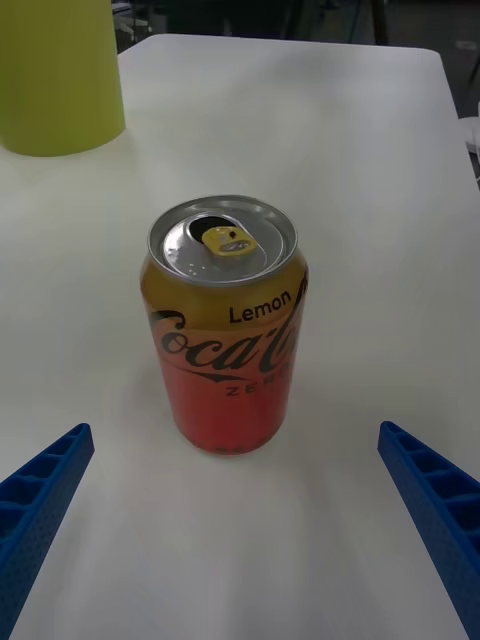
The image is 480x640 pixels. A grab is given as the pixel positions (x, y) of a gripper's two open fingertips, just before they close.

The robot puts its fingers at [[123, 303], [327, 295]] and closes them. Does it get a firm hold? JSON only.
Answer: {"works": true}

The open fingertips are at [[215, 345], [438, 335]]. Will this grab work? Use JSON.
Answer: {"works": false, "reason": "finger_hits_object"}

